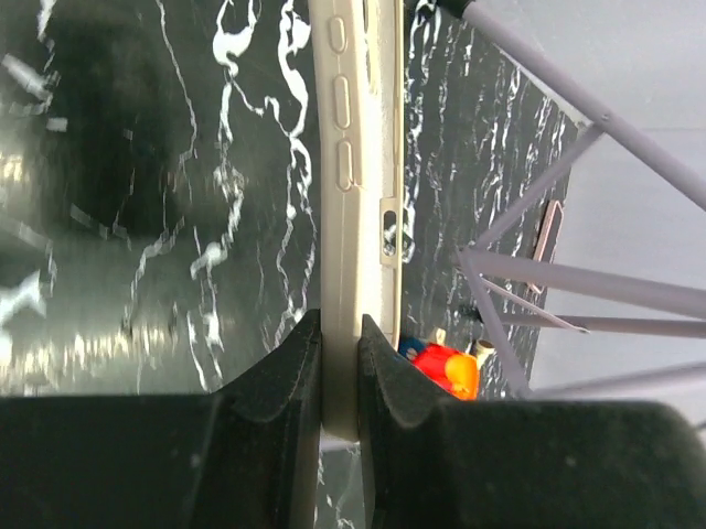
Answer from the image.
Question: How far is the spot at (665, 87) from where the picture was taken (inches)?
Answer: 21.1 in

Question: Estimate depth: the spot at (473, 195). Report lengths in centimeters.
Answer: 46.0 cm

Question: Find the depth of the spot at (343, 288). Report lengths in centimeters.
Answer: 11.0 cm

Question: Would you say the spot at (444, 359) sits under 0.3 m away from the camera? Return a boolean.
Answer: false

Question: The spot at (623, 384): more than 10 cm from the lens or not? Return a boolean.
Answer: true

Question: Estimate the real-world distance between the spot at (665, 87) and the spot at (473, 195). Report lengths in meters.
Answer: 0.315 m

